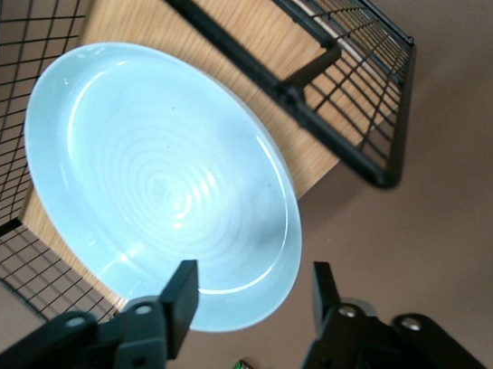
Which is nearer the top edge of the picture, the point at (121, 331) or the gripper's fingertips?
the gripper's fingertips
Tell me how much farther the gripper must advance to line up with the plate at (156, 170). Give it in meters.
about 0.035 meters
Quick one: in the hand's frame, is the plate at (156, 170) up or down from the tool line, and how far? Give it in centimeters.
up by 4.7 centimeters
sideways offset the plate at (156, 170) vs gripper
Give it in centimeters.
left by 5.7 centimeters
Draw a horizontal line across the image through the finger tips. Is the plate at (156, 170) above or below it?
above
